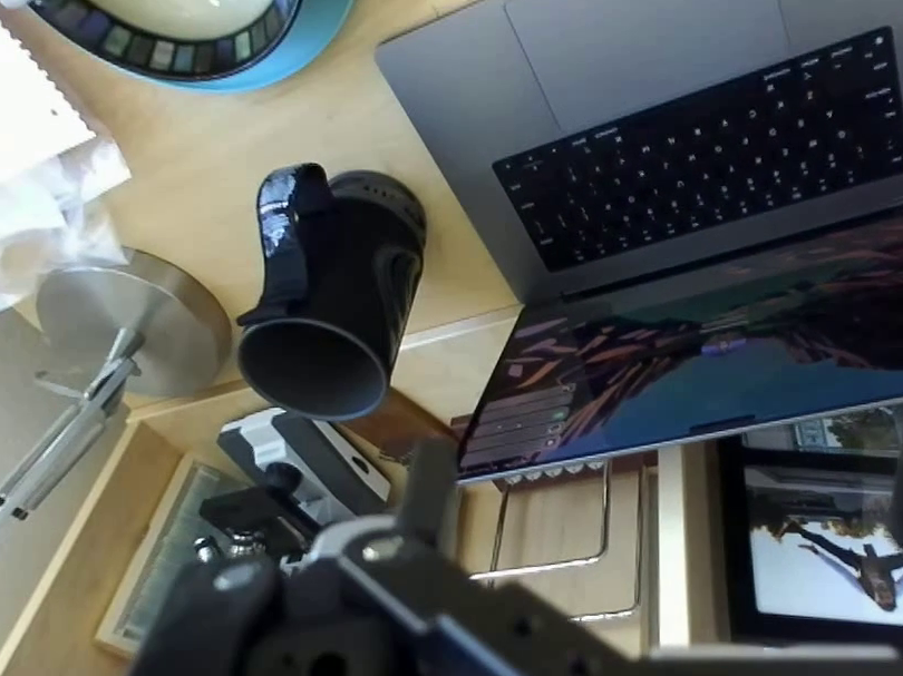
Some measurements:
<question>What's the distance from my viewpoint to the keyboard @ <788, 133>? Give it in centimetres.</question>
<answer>57</answer>
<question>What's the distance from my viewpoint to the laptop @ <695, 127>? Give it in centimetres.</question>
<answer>57</answer>
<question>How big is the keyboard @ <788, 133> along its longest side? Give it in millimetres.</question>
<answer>275</answer>
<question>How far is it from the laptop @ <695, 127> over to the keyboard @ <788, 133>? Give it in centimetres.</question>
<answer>6</answer>
